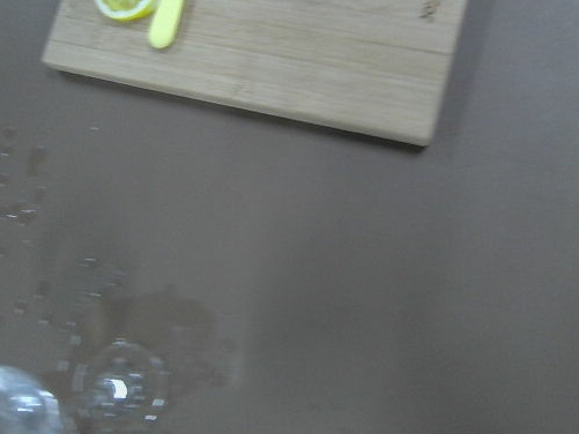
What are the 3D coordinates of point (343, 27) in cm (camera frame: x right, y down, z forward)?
(4.0, -14.0, 38.8)

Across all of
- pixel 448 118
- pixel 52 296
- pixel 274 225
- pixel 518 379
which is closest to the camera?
pixel 518 379

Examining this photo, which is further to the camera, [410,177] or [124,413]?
[124,413]

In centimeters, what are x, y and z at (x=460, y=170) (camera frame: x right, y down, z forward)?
(12.1, -3.3, 37.2)

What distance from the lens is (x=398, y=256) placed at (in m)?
0.378

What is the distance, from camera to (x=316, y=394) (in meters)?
0.382

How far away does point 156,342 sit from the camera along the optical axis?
1.368 feet

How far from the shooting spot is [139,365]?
418mm

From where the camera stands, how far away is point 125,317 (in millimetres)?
426

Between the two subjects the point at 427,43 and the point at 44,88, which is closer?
the point at 427,43

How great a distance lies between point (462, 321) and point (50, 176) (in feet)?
1.146

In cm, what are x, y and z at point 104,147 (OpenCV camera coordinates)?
(-15.2, -5.8, 44.8)

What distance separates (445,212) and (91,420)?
0.310 meters

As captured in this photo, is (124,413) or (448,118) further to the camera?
(124,413)

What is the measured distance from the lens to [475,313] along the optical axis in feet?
1.182

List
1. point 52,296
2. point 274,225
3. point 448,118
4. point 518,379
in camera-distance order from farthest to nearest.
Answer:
point 52,296 → point 274,225 → point 448,118 → point 518,379

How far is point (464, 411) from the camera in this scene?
35.6 cm

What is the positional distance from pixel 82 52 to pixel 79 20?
0.096 feet

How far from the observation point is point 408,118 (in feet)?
1.207

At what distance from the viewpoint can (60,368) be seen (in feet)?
1.427

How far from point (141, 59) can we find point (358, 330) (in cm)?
27.0

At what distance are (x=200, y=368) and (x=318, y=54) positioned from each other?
24.9cm

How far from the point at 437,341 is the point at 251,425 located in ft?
0.480
